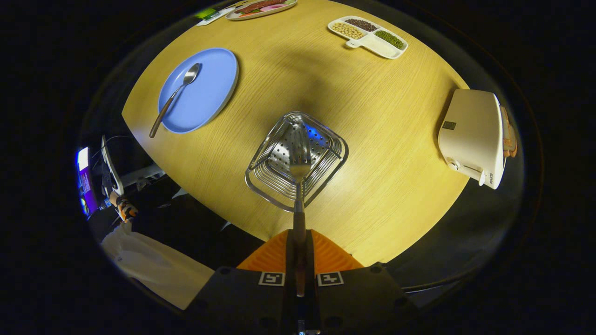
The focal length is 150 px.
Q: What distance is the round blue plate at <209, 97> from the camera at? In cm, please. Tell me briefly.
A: Looking through the camera, the round blue plate at <209, 97> is about 20.4 cm away.
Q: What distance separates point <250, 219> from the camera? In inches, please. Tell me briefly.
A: From the viewpoint of this photo, point <250, 219> is 11.3 in away.
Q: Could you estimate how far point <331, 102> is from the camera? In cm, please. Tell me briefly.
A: The range from the camera to point <331, 102> is 20.9 cm.
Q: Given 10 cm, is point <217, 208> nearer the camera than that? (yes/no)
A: No.
